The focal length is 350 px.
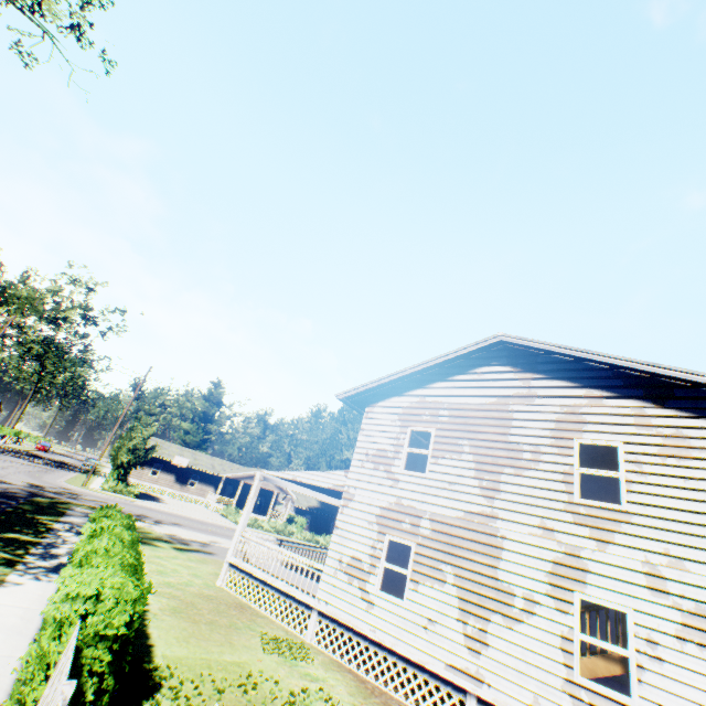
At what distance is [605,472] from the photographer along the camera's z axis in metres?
8.65

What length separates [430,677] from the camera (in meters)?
8.70

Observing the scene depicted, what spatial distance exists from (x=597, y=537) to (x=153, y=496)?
46391 mm

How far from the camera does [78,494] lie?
26188mm

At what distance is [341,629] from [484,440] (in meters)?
7.04

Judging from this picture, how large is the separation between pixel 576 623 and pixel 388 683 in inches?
196

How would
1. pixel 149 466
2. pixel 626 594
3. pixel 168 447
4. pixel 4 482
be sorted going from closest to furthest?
pixel 626 594, pixel 4 482, pixel 149 466, pixel 168 447

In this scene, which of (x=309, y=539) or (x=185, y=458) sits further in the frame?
(x=185, y=458)

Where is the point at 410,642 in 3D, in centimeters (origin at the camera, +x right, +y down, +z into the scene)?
(151, 756, 922)

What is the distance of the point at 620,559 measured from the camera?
7.71 metres

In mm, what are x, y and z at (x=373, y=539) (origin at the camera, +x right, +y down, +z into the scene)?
(646, 5922, 11180)

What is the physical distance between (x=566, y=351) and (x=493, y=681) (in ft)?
27.1

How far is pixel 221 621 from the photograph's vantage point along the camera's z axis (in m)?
10.4

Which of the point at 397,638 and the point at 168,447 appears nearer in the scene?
the point at 397,638

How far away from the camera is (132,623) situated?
5.45 m

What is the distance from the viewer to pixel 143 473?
4556 cm

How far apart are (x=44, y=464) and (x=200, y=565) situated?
38.0m

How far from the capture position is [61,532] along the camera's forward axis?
47.1 feet

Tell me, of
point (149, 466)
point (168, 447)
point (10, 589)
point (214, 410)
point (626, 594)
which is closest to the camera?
point (626, 594)

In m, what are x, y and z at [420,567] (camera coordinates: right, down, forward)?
(1.92, 6.06, 9.98)

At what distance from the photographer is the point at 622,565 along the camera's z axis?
765cm

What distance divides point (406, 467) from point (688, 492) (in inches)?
378

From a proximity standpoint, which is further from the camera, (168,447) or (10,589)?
(168,447)
